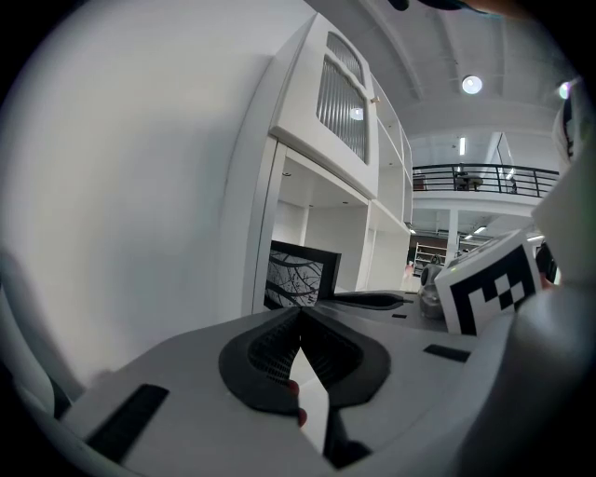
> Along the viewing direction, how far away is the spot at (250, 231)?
From the lens, the spot at (250, 231) is about 6.2 inches away.
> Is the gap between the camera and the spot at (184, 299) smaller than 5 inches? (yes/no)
no
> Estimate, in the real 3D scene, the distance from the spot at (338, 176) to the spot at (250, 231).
The straight-line distance between the spot at (338, 176) and the spot at (250, 231) is 7.6 inches.
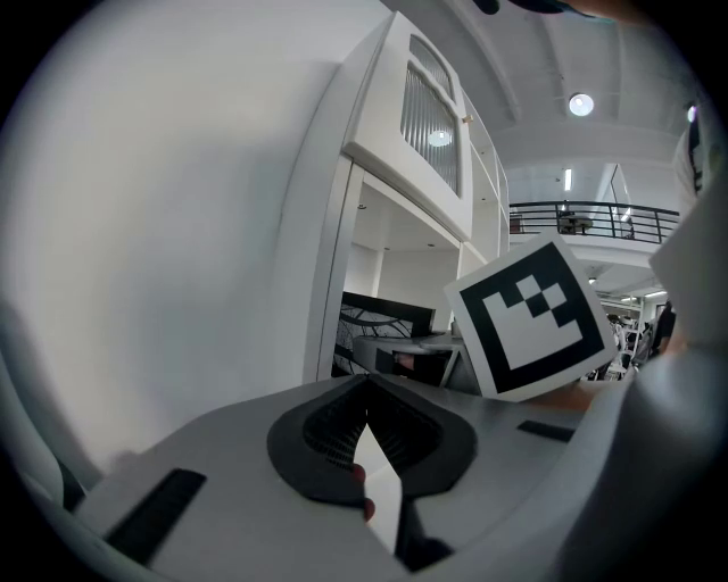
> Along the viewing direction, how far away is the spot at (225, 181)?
From the lens, the spot at (225, 181) is about 8.0 inches away.
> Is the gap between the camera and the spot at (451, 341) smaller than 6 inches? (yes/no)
yes
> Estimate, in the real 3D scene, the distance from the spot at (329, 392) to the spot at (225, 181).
The straight-line distance between the spot at (329, 392) and the spot at (225, 181) is 13.1 inches.
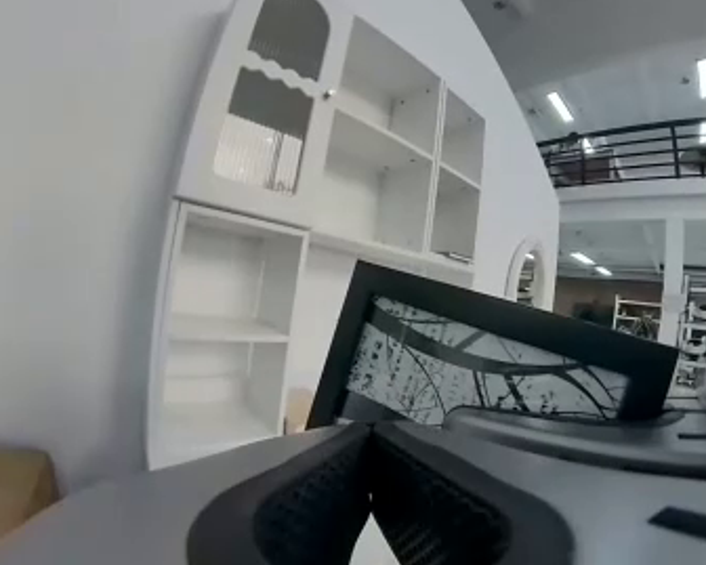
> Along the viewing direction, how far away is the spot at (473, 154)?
From the lens, the spot at (473, 154) is about 44.6 inches away.
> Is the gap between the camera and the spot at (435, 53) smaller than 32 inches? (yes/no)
no
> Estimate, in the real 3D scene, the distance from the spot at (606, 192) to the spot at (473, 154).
The straight-line distance between the spot at (606, 192) and the spot at (473, 154) is 145.7 inches.
